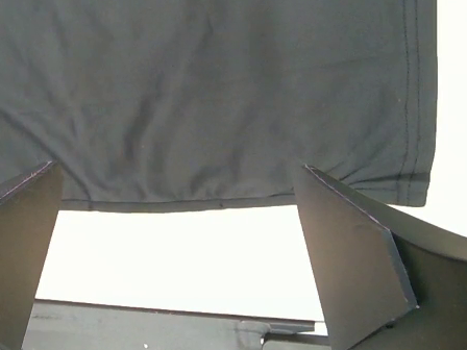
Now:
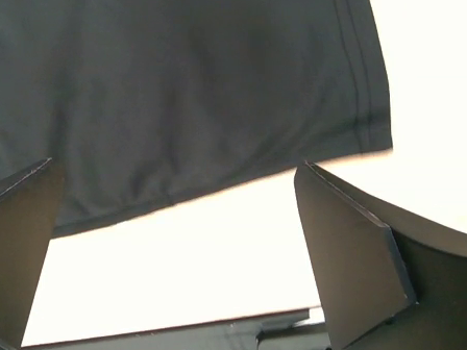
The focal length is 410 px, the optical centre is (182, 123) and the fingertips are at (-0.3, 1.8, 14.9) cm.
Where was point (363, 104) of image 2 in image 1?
[409, 163]
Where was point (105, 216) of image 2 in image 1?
[160, 204]
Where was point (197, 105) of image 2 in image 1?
[268, 129]
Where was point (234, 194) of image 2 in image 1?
[278, 211]
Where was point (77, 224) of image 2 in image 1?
[134, 205]
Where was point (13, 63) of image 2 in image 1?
[115, 54]
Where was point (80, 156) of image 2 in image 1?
[153, 149]
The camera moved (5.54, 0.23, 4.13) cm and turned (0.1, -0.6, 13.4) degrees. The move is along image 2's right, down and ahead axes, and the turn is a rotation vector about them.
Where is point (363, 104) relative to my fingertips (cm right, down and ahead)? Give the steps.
Match in image 1: (409, 163)
Lens distortion: small
With the camera's turn undone = (409, 163) rotated by (-0.1, 0.6, -13.4) degrees = (418, 109)
Parallax in x = 418 - 363 = 55 px
Pixels from centre = 418 - 182 = 236 px
Depth = (focal length × move right - pixels from centre × move ahead) / parallax = (410 × 5.54 - 236 × 4.13) / 55 = (2271.4 - 974.68) / 55 = 1296.72 / 55 = 23.6 cm
Right of the camera = (x - centre x) × depth / focal length = (363 - 182) × 23.6 / 410 = 10.4 cm
Down from the camera = (y - centre y) × depth / focal length = (104 - 123) × 23.6 / 410 = -1.1 cm
Offset = (right, down, depth) - fingertips = (10.4, -1.1, 23.6) - (-0.3, 1.8, 14.9) = (10.7, -2.9, 8.7) cm
Would closing now pinch that exact spot? no
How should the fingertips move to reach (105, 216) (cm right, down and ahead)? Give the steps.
Match in image 1: (160, 204)
Lens distortion: small
With the camera's turn undone = (160, 204) rotated by (-0.1, 0.6, -13.4) degrees = (184, 207)
Parallax in x = 184 - 105 = 79 px
Pixels from centre = 184 - 182 = 2 px
Depth = (focal length × move right - pixels from centre × move ahead) / parallax = (410 × 5.54 - 2 × 4.13) / 79 = (2271.4 - 8.26) / 79 = 2263.14 / 79 = 28.6 cm
Right of the camera = (x - centre x) × depth / focal length = (105 - 182) × 28.6 / 410 = -5.4 cm
Down from the camera = (y - centre y) × depth / focal length = (216 - 123) × 28.6 / 410 = 6.5 cm
Offset = (right, down, depth) - fingertips = (-5.4, 6.5, 28.6) - (-0.3, 1.8, 14.9) = (-5.1, 4.7, 13.7) cm
Would closing now pinch that exact spot? no
